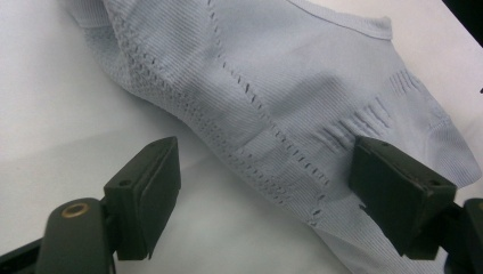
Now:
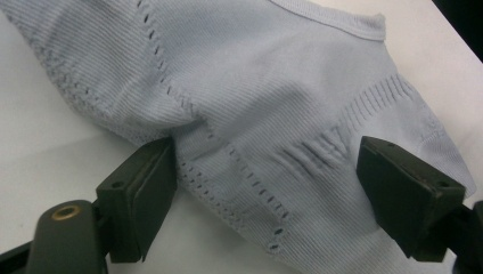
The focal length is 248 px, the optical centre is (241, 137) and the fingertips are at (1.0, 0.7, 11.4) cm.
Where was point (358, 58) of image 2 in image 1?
[373, 54]
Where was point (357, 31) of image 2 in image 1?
[368, 31]
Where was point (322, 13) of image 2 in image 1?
[338, 16]
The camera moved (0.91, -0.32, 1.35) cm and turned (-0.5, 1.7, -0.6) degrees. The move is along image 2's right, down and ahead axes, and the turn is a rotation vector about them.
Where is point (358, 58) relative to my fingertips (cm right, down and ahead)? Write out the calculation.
In image 1: (373, 54)
Lens distortion: small
With the camera's turn undone = (373, 54) rotated by (0.5, -1.7, 0.6) degrees = (365, 54)
Disparity in x = 365 - 358 = 7 px, too small to triangulate
Depth by eye ≈ 11.8 cm
Right of the camera = (x - centre x) × depth / focal length = (358 - 241) × 11.8 / 248 = 5.6 cm
Down from the camera = (y - centre y) × depth / focal length = (58 - 137) × 11.8 / 248 = -3.8 cm
From the fingertips = (right, down, depth) - fingertips = (5.6, -3.8, 11.8) - (1.0, 0.7, 11.4) = (4.6, -4.5, 0.4) cm
If I closed now, would that point be between the fingertips? no
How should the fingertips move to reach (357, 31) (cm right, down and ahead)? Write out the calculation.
In image 1: (368, 31)
Lens distortion: small
With the camera's turn undone = (368, 31) rotated by (0.5, -1.7, 0.6) degrees = (360, 31)
Disparity in x = 360 - 357 = 3 px, too small to triangulate
Depth by eye ≈ 12.1 cm
Right of the camera = (x - centre x) × depth / focal length = (357 - 241) × 12.1 / 248 = 5.7 cm
Down from the camera = (y - centre y) × depth / focal length = (31 - 137) × 12.1 / 248 = -5.2 cm
From the fingertips = (right, down, depth) - fingertips = (5.7, -5.2, 12.1) - (1.0, 0.7, 11.4) = (4.7, -5.9, 0.7) cm
If I closed now, would that point be between the fingertips? no
